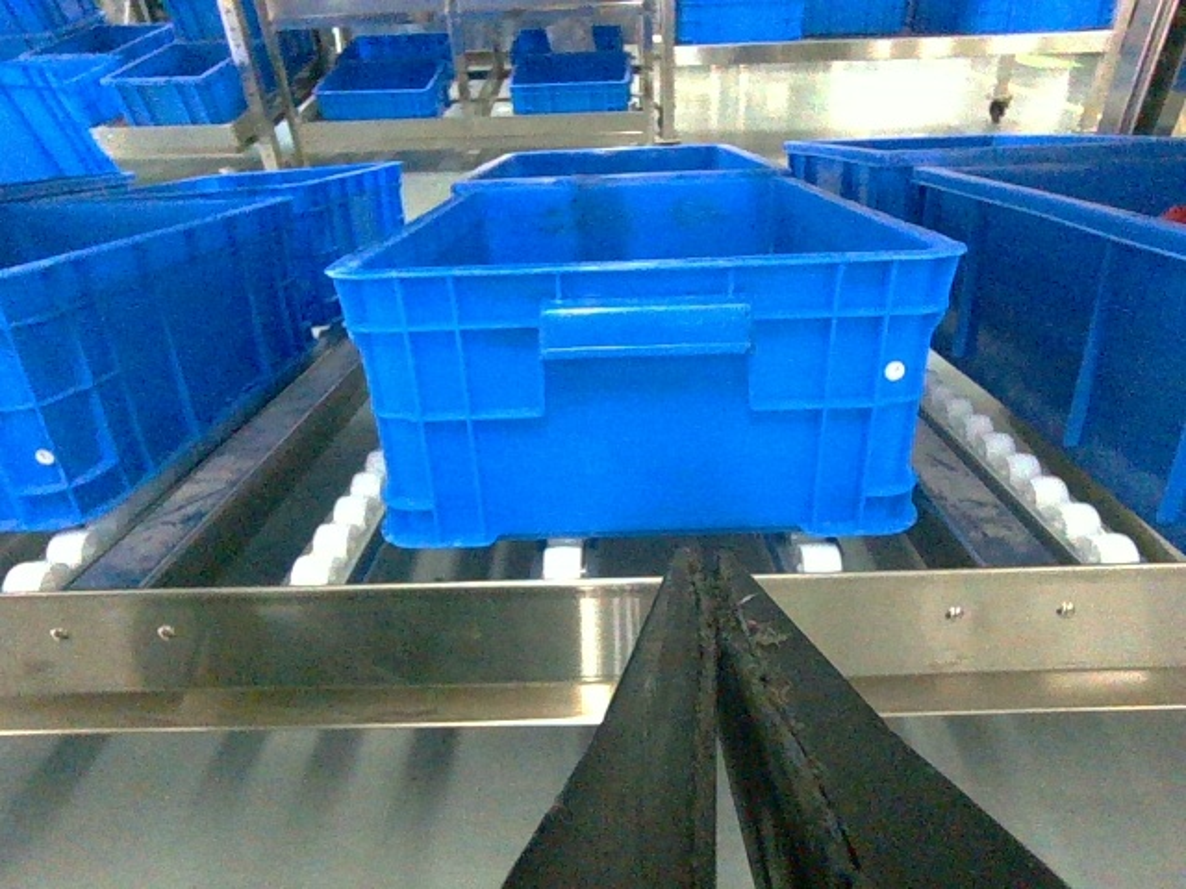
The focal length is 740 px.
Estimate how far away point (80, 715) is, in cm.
40.2
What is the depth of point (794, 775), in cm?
6.3
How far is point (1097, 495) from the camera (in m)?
0.492
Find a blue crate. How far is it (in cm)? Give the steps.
Pixel: (673, 352)
Endpoints: (363, 366), (928, 349)
Apparent size = sqrt((928 - 363)^2 + (366 - 349)^2) = 565 px
Actual size: about 28.9 cm
Distance from the camera = focal length * actual size / apparent size = 740 * 28.9 / 565 = 37.9 cm
